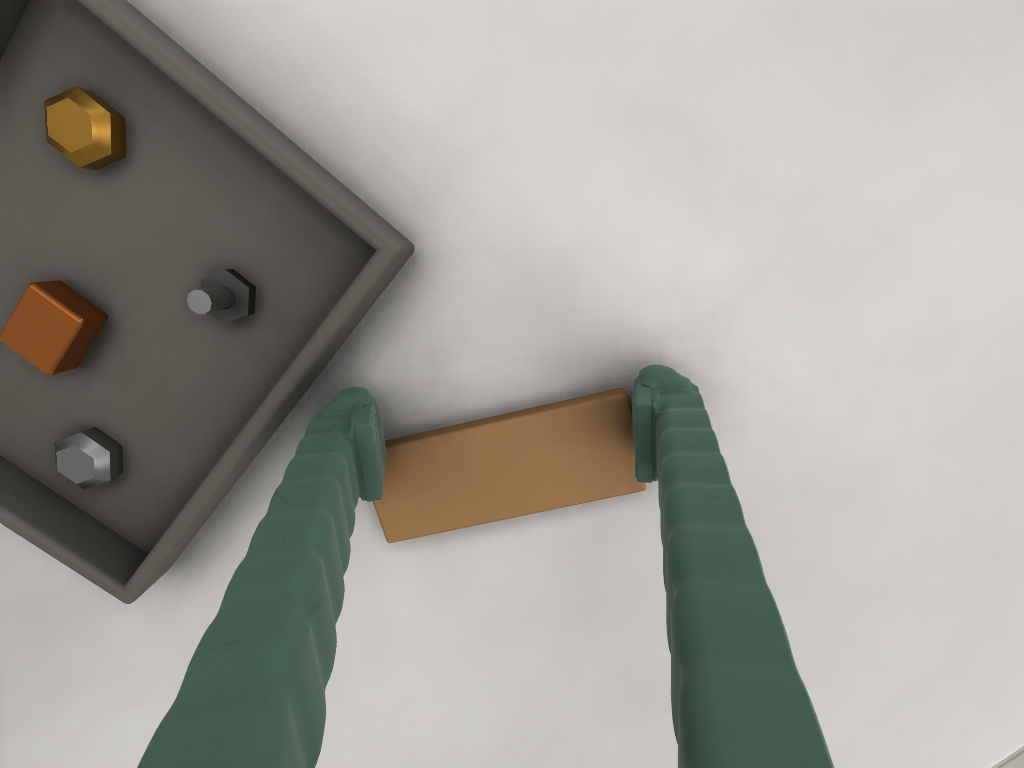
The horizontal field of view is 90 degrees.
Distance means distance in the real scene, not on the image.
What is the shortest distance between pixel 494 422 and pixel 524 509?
0.046m

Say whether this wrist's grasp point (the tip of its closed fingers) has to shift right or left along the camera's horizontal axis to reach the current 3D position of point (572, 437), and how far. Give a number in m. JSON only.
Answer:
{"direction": "right", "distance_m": 0.030}

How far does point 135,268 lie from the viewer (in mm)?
228

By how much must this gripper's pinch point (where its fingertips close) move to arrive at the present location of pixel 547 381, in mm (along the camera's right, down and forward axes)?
(19, -18, 10)

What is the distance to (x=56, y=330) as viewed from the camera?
0.721 feet

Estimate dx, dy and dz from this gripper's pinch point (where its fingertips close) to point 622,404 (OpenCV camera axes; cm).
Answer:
(5.2, -0.7, -0.1)

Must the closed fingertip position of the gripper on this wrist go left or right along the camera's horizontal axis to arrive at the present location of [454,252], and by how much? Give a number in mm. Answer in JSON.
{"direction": "left", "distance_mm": 23}

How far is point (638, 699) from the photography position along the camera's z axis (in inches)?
11.46

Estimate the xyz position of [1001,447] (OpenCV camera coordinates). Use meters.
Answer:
(0.233, 0.030, 0.245)

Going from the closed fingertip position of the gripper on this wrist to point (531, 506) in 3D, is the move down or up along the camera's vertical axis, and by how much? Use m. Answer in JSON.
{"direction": "down", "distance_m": 0.042}

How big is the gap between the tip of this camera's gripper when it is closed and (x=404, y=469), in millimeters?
55

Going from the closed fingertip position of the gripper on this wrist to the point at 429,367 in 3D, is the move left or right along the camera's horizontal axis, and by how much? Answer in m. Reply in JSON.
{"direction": "left", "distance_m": 0.036}

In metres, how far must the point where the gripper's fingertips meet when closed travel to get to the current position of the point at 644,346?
0.072

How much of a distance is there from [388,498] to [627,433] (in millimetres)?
117

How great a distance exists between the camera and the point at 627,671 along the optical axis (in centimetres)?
28.6

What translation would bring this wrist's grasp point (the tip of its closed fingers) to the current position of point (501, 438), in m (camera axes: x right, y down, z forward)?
(-0.003, 0.009, 0.005)

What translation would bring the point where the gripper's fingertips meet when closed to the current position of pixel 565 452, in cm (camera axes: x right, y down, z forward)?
(2.7, 1.5, 0.6)

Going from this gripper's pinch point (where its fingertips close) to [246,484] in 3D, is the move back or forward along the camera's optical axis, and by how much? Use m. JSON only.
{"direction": "forward", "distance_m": 0.028}

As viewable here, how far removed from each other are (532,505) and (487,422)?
46 millimetres

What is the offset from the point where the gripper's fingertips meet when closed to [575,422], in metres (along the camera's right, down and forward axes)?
(0.031, 0.001, 0.002)
